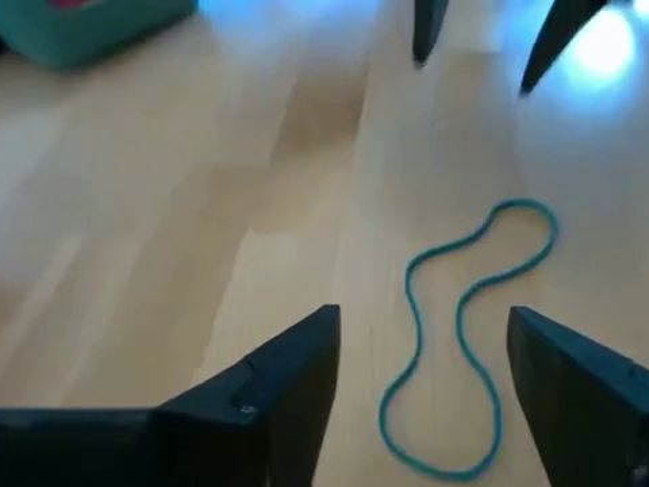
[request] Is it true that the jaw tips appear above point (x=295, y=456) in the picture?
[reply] Yes.
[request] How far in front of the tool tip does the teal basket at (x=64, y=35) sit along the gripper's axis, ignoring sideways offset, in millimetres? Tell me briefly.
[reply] Looks like 221 mm.
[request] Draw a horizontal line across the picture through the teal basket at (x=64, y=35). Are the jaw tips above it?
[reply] No.
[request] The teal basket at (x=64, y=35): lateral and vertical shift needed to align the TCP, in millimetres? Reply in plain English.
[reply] 226 mm left and 90 mm up to line up with the teal basket at (x=64, y=35).
